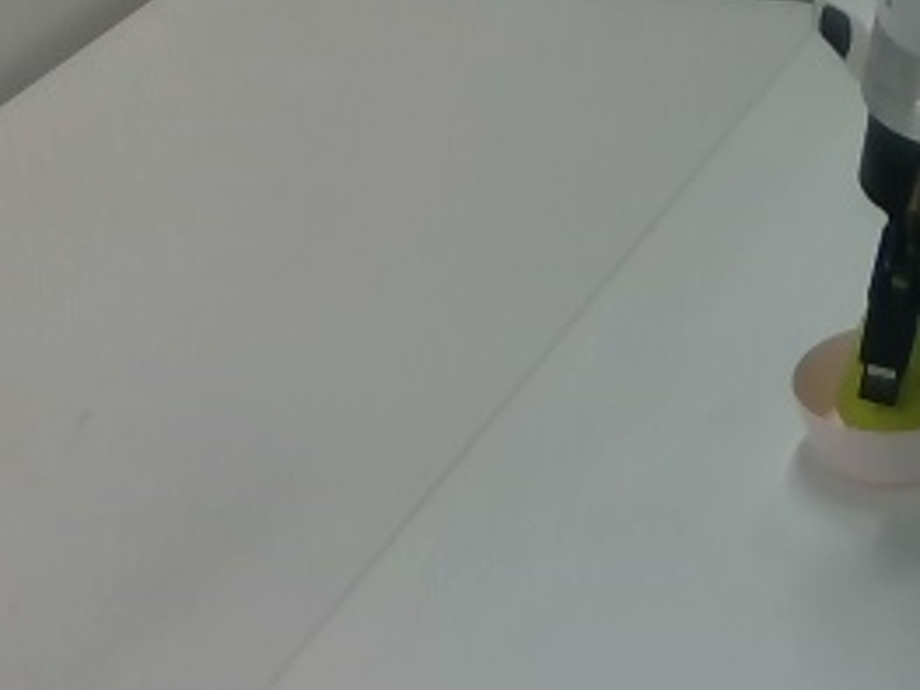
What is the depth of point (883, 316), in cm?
111.5
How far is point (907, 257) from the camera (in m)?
1.119
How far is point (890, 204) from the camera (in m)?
1.108
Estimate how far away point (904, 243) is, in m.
1.118
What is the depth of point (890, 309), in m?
1.110
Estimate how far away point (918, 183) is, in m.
1.092
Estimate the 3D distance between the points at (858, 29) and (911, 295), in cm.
13.7
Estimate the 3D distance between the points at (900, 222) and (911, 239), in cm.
1.1
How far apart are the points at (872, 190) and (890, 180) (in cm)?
1.6
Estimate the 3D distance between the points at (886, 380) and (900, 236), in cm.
8.7
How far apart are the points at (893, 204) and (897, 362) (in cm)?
8.4
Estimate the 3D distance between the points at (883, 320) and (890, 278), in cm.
2.4
